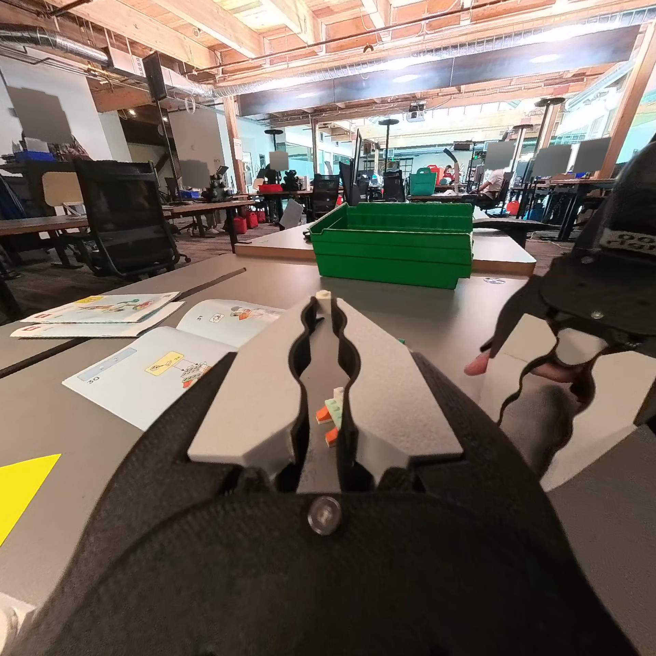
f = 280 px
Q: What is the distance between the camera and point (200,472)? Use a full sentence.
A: The z-distance from the camera to point (200,472) is 6.0 centimeters.
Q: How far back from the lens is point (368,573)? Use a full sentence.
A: Measured from the camera, point (368,573) is 4.3 centimeters away.
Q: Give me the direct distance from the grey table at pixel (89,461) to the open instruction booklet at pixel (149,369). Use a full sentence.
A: From the grey table at pixel (89,461) to the open instruction booklet at pixel (149,369) it is 10.7 centimeters.
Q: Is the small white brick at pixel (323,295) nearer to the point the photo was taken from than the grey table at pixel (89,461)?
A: Yes
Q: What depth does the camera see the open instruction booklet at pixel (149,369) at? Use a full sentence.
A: The depth at the open instruction booklet at pixel (149,369) is 29.0 centimeters.
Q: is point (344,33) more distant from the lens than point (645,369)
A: Yes
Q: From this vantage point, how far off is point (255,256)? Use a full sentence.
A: The z-distance from the camera to point (255,256) is 77.9 centimeters.
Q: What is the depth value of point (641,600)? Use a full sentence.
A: The distance from the camera to point (641,600) is 12.5 centimeters.
